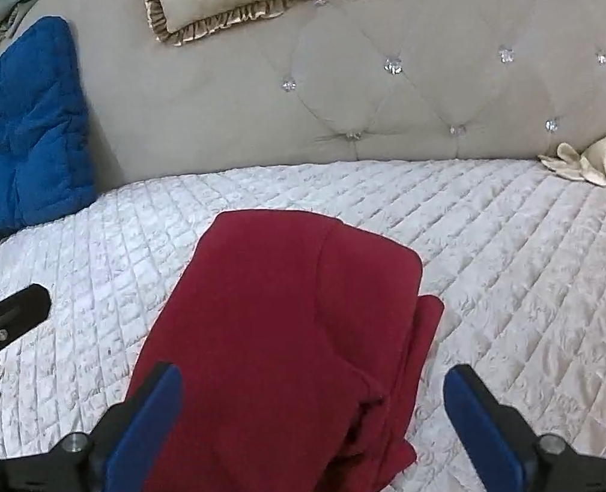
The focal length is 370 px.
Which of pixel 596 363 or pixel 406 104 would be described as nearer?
pixel 596 363

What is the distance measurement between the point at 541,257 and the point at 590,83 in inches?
12.35

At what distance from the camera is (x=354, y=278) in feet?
0.846

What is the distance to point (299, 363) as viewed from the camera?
215mm

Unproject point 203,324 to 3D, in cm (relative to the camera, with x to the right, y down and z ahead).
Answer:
(-7.3, 5.6, 25.7)

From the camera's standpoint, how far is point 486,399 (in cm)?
8.5

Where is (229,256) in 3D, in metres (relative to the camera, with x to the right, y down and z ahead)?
(-0.062, 0.009, 0.306)

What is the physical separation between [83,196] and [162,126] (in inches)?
8.35

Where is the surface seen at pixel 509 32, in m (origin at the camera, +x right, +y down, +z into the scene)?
(0.276, -0.295, 0.380)

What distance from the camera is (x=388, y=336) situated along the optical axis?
21.6 cm

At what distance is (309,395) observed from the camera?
0.191m

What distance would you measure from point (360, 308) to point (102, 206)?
578 mm

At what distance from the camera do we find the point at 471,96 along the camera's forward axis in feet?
1.450

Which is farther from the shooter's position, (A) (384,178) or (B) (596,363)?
(A) (384,178)

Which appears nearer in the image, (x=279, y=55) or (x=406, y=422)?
(x=406, y=422)

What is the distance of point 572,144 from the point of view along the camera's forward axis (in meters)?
0.441

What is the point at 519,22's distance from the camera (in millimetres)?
369

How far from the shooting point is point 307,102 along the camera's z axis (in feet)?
1.699

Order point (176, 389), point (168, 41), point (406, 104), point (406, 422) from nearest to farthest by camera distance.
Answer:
point (176, 389) < point (406, 422) < point (406, 104) < point (168, 41)

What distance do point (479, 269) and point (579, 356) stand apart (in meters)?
0.128

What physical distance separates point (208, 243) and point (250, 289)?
3.09 inches

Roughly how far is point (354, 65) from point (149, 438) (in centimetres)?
50.5

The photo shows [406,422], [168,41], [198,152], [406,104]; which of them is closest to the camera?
[406,422]
